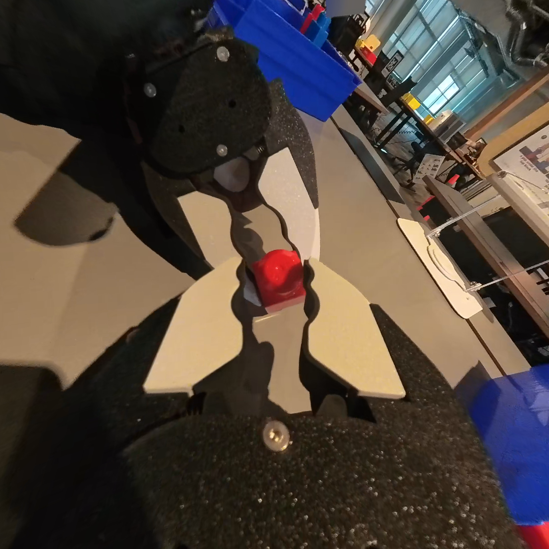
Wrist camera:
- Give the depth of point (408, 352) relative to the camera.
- 7.1 cm.
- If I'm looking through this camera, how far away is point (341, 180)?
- 43.6 cm.
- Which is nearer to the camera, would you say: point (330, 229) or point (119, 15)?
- Point (119, 15).
